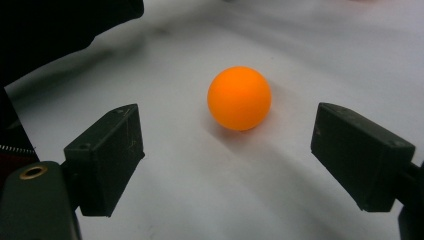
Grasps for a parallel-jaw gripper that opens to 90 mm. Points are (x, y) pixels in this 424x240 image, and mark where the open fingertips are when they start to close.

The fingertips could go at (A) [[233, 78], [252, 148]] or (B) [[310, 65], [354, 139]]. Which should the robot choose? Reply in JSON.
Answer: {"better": "A", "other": "misses"}

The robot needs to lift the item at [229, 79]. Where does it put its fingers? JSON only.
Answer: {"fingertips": [[198, 123], [287, 96]]}

